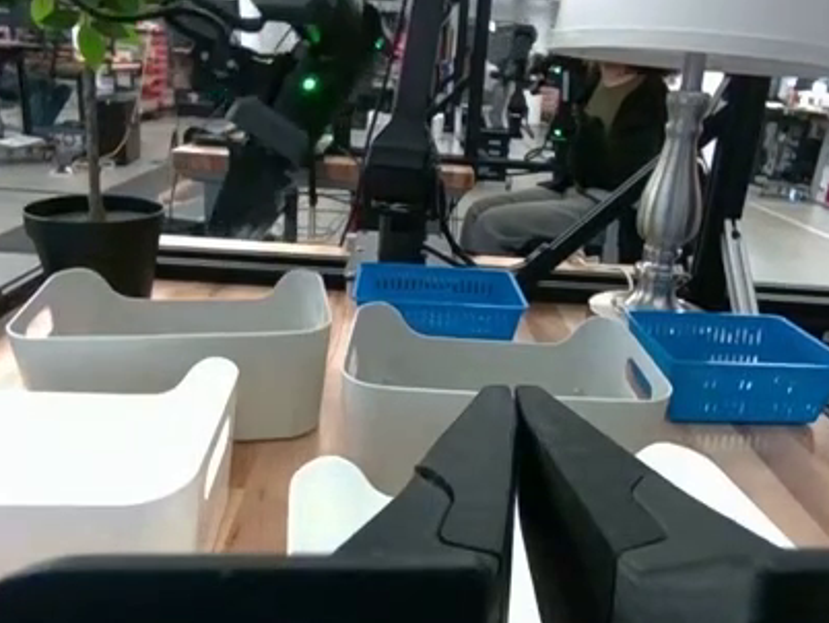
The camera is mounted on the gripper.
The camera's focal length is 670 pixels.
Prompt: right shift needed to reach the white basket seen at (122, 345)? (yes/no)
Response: no

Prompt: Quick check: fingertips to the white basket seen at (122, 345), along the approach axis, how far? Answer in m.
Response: 0.284 m

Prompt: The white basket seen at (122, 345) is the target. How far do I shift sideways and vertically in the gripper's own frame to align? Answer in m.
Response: 0.222 m to the left, then 0.112 m down

